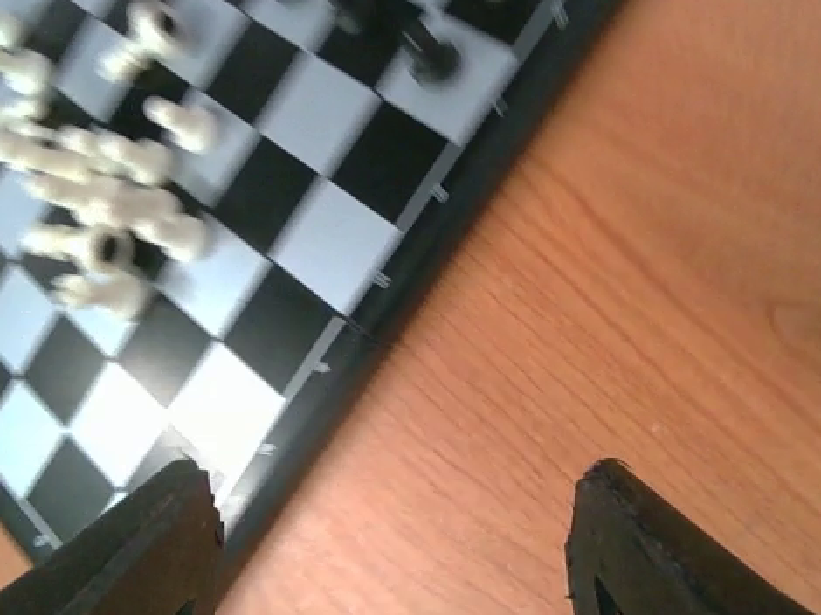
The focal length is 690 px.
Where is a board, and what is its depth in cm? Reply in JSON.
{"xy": [343, 184], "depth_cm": 22.0}
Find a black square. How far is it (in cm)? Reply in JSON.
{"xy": [165, 346], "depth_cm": 23.5}
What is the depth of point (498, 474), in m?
0.205
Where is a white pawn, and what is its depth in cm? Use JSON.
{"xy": [152, 41], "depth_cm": 25.2}
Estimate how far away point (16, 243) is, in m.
0.267
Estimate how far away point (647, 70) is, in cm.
20.7
